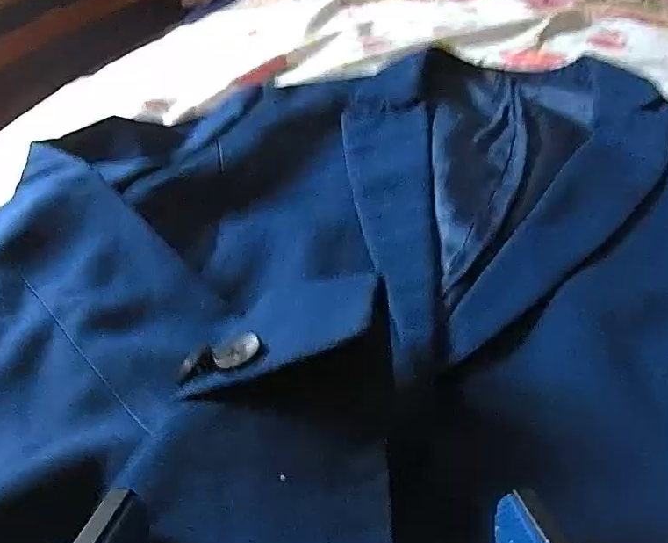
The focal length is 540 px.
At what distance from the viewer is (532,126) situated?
0.982ft

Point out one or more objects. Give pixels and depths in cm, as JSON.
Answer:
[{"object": "blazer", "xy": [642, 341], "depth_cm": 16.0}]

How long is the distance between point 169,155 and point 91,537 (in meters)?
0.270

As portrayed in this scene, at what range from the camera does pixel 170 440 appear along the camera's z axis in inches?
5.24

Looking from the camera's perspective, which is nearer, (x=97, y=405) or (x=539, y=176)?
(x=97, y=405)

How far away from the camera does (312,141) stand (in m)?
0.327

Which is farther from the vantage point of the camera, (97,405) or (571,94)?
(571,94)

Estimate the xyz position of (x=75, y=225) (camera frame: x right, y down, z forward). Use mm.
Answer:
(-124, -26, 240)

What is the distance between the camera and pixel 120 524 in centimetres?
8.7

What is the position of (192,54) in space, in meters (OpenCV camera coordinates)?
(-0.178, -0.287, 0.645)

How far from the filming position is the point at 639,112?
0.891ft

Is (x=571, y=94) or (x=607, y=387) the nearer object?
(x=607, y=387)

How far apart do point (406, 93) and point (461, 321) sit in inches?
8.62

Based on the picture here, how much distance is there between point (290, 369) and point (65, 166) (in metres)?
0.215

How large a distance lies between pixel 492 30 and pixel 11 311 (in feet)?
1.598

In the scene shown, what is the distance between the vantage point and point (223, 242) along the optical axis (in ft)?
0.823

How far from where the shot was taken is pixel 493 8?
59.6 cm

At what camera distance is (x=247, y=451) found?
5.09 inches
